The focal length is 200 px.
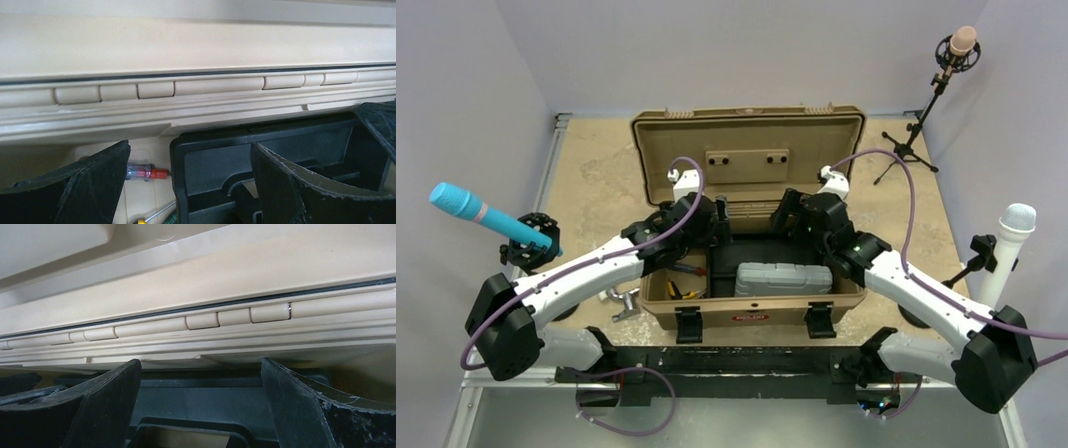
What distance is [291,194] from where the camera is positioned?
84 mm

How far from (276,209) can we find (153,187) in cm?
20.7

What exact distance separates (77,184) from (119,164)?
4.4cm

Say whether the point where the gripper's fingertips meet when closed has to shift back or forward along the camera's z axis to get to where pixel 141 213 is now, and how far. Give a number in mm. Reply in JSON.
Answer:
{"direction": "forward", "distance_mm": 119}

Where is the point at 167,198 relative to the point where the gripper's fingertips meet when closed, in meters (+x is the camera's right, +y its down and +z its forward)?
(-0.039, 0.092, 0.128)

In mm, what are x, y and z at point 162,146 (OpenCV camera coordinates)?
(-52, 45, 274)

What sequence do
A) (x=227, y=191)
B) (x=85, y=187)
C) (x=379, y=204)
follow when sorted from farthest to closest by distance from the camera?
1. (x=227, y=191)
2. (x=85, y=187)
3. (x=379, y=204)

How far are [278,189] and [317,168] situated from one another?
22.0 centimetres

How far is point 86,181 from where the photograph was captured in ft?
0.29

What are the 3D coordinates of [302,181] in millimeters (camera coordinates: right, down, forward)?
(41, 27, 80)

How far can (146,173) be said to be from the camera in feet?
0.85

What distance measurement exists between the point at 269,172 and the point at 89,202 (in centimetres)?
9.1

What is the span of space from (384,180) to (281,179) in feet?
0.87

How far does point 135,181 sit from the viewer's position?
0.871 ft

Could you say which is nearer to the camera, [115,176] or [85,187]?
[85,187]

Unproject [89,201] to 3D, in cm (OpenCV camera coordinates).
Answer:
(-5.2, 4.1, 9.2)

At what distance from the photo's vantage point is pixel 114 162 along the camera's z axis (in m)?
0.12

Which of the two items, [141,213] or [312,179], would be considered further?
[141,213]

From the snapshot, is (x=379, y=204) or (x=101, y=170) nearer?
(x=379, y=204)

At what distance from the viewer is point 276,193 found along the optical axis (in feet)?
0.33

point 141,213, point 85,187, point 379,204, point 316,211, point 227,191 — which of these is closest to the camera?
point 379,204

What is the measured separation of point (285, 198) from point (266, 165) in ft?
0.08

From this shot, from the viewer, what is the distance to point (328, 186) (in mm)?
74

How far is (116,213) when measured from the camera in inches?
10.21

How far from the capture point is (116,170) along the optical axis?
121 millimetres

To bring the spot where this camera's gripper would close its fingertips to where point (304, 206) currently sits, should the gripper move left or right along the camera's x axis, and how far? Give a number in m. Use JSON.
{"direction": "right", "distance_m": 0.046}

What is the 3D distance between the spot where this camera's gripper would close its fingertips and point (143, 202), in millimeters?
168
